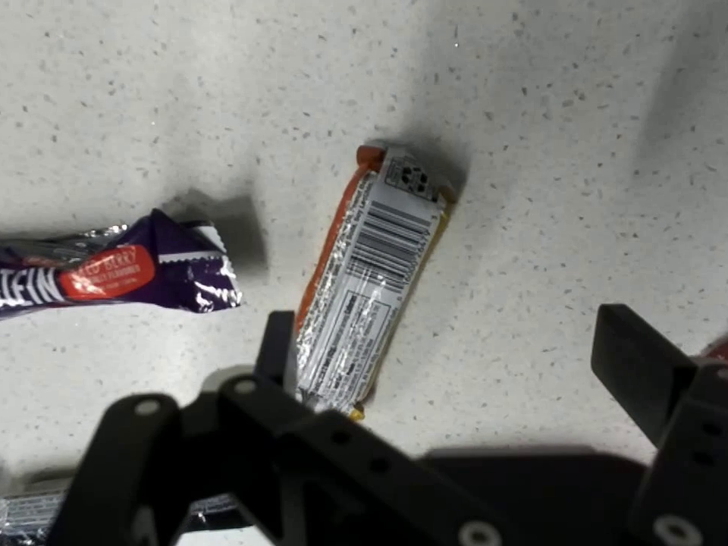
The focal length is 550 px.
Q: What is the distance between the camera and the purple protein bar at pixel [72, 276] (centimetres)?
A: Depth: 21.5 centimetres.
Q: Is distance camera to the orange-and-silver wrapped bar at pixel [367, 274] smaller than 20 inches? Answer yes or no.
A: Yes
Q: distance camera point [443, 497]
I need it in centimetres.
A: It's roughly 7.6 centimetres from the lens.
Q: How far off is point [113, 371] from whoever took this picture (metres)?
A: Maybe 0.268 metres.
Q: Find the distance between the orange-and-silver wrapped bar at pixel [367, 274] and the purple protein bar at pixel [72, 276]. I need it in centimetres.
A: Best guess: 11.7 centimetres.
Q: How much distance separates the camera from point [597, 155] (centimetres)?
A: I'd estimate 23.2 centimetres.
